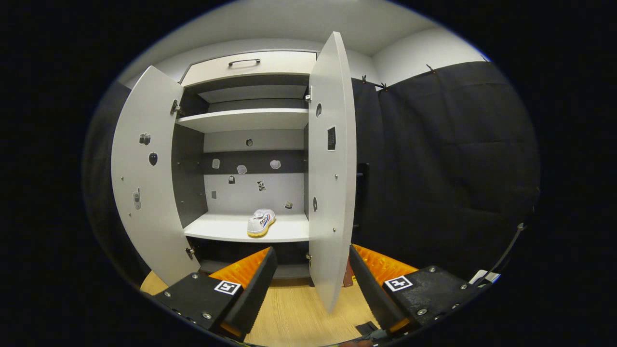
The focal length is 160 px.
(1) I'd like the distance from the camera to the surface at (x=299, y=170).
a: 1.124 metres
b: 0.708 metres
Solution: b: 0.708 metres
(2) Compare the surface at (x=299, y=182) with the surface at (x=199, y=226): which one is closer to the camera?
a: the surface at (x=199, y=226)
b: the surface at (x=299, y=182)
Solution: a: the surface at (x=199, y=226)
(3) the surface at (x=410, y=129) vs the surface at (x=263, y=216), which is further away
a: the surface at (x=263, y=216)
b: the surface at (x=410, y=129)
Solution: b: the surface at (x=410, y=129)
